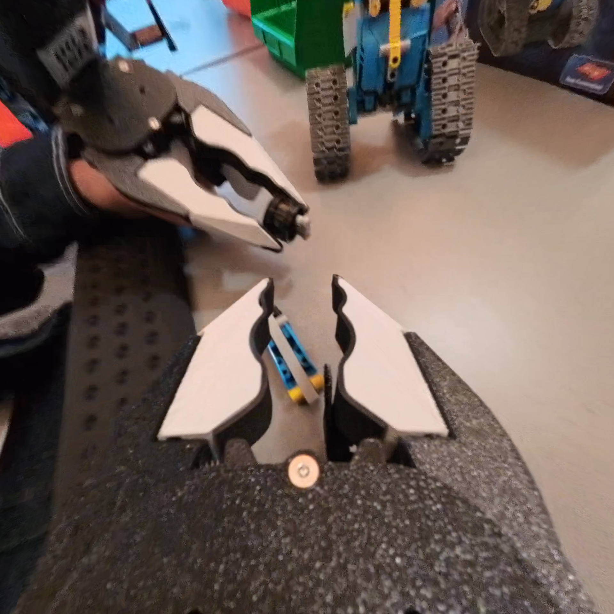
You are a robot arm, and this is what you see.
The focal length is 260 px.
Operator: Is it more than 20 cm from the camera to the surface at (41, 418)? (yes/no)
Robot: yes
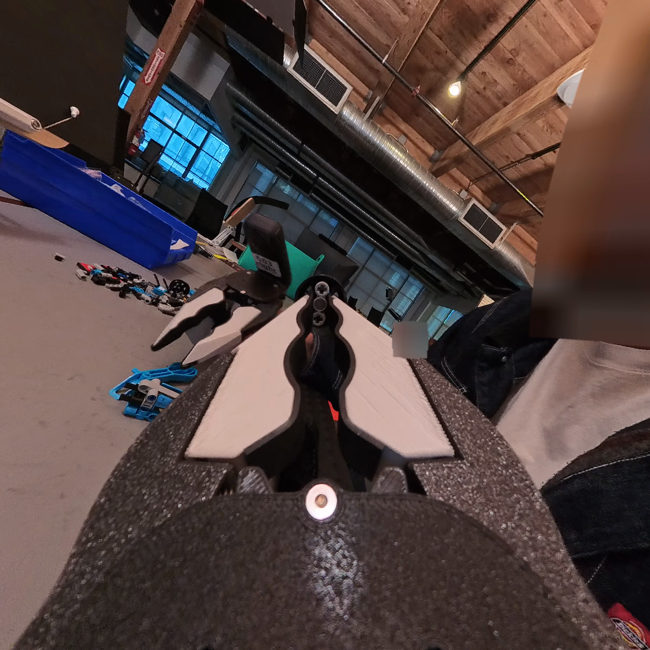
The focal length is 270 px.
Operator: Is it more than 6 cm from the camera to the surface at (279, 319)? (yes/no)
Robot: yes
